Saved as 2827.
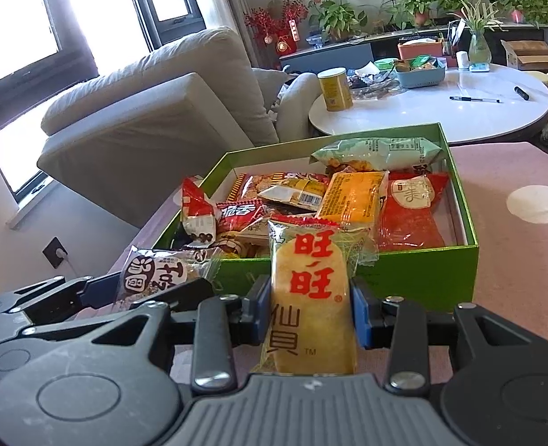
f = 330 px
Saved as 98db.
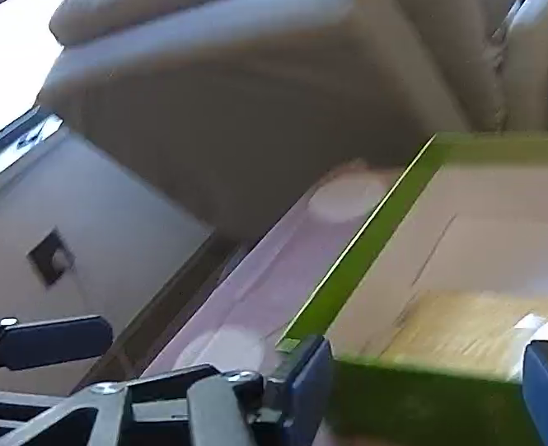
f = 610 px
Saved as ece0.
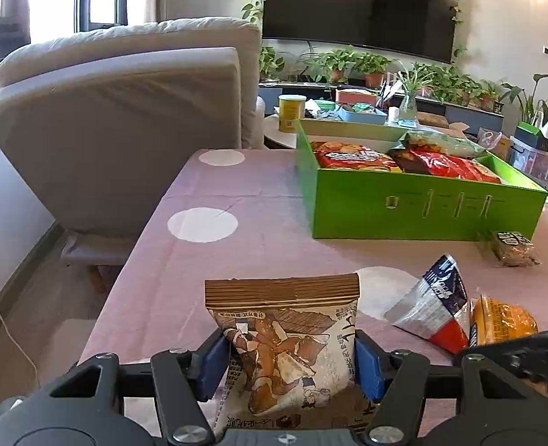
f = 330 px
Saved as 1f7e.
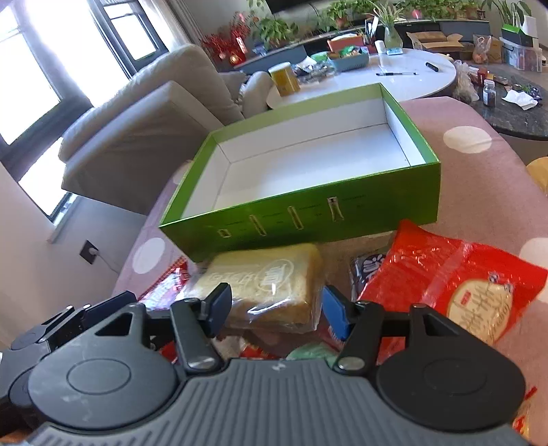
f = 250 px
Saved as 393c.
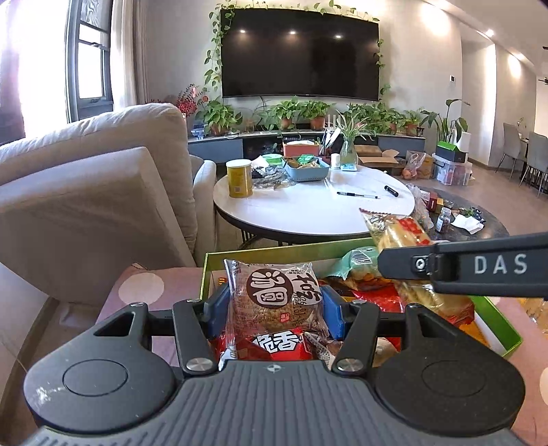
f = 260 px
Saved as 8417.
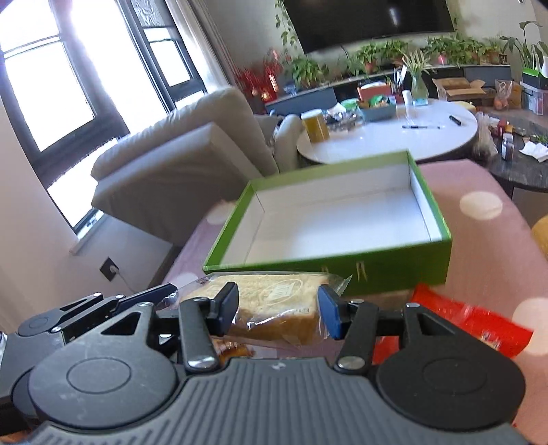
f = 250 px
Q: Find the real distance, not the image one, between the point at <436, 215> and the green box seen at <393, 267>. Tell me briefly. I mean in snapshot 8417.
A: It's about 0.3 feet.
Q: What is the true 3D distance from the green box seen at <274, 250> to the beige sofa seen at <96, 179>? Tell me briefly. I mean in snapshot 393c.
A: roughly 0.9 feet
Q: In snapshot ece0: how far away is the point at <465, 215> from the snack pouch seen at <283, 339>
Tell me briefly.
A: It's about 0.9 feet.
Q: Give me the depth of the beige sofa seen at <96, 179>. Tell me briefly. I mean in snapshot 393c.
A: The beige sofa seen at <96, 179> sits about 1.0 feet away.
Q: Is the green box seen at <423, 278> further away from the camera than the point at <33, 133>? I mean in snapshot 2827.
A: no
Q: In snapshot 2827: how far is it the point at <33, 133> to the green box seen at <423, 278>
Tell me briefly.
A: Approximately 4.7 feet.
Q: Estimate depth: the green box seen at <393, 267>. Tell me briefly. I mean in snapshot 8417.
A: 0.8 feet from the camera.
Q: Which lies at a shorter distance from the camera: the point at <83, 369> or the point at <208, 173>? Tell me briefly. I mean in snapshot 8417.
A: The closer one is the point at <83, 369>.
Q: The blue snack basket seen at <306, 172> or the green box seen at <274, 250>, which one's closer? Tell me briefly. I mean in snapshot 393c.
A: The closer one is the green box.
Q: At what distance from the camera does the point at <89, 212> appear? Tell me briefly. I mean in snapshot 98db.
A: Maybe 4.2 feet.
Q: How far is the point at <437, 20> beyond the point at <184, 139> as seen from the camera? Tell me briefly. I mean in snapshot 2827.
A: Close to 4.0 feet.
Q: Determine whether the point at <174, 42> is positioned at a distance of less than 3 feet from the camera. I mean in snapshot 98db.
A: yes
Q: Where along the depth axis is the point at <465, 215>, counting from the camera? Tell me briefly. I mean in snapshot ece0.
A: Roughly 1.0 feet.
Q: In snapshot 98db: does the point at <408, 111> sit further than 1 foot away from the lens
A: yes
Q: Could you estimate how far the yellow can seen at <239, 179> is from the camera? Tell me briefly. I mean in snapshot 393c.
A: The yellow can seen at <239, 179> sits about 2.8 feet away.
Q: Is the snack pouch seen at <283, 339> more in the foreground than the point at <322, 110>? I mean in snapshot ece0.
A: yes
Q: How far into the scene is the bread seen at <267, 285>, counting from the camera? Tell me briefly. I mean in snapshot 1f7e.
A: Estimated at 0.6 feet.
